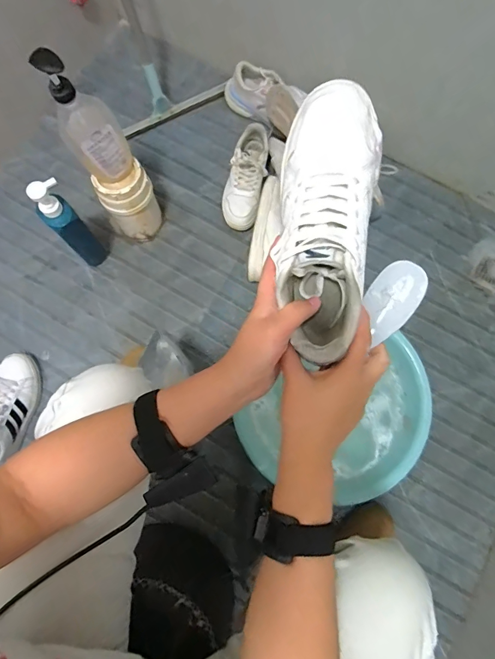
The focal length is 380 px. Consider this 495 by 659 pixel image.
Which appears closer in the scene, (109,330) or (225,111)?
(109,330)

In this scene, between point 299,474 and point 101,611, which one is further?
point 101,611

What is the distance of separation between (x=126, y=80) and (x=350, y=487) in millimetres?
1150

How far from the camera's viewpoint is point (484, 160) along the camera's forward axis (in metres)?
0.864

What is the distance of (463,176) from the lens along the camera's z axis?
91.0cm

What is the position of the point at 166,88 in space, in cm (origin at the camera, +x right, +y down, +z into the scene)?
(-22.3, -66.5, 104.9)

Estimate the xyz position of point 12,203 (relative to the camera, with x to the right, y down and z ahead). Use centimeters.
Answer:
(-58.6, -31.5, 95.0)

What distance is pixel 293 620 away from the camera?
0.293 metres

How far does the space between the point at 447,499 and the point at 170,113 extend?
1119 mm

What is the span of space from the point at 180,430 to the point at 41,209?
57.3cm

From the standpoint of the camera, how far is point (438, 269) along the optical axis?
36.95 inches

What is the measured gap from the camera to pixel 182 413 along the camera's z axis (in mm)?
347

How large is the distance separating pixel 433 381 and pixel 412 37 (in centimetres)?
74.5

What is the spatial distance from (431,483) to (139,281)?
80.1cm

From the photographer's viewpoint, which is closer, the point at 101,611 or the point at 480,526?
the point at 101,611

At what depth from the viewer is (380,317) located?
39.5 centimetres

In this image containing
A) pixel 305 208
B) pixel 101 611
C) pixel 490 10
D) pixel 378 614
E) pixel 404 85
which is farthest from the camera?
pixel 404 85

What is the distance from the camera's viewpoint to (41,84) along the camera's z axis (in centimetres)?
82.1

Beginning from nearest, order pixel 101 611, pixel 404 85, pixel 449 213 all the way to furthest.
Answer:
pixel 101 611 → pixel 404 85 → pixel 449 213

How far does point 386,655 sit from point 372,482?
37.5 cm

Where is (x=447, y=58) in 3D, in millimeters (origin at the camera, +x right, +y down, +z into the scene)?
(412, -558, 782)

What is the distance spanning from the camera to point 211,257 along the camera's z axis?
0.926m

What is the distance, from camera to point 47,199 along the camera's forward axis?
0.705 metres
